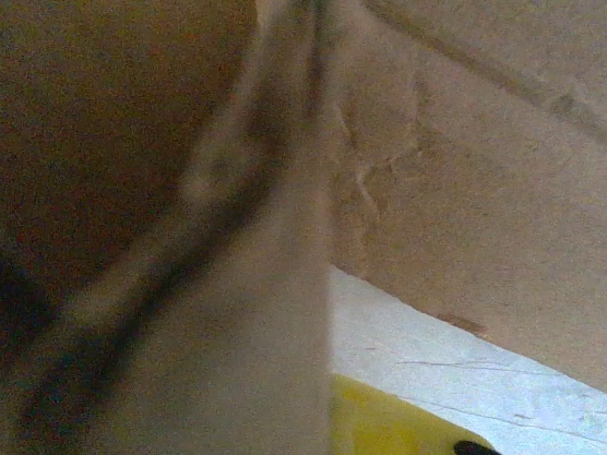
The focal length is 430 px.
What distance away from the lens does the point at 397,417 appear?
7.1 centimetres

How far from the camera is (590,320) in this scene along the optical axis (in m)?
0.087

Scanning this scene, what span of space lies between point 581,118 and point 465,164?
17mm

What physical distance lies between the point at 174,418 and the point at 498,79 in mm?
77

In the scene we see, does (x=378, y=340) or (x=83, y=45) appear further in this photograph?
(x=378, y=340)

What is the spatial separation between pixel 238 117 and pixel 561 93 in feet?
0.169

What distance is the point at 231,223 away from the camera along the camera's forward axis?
0.275 feet

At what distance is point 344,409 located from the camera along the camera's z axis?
0.073 m

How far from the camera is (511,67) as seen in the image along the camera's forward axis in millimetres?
61

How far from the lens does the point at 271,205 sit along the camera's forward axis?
0.266ft

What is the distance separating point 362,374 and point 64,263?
8.2 cm

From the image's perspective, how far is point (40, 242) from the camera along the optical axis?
101 millimetres

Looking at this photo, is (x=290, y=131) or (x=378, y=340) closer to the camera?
(x=290, y=131)

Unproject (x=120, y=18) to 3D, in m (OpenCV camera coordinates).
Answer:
(-0.031, -0.035, 0.072)

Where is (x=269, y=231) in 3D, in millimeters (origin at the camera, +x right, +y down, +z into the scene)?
(-7, 1, 83)

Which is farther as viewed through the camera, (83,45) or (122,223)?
(122,223)

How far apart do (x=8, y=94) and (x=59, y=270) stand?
42 millimetres

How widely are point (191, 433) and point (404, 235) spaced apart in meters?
0.051

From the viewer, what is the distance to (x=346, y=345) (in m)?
0.109

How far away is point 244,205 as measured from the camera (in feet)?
0.272

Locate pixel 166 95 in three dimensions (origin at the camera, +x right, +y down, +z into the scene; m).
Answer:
(-0.025, -0.024, 0.079)
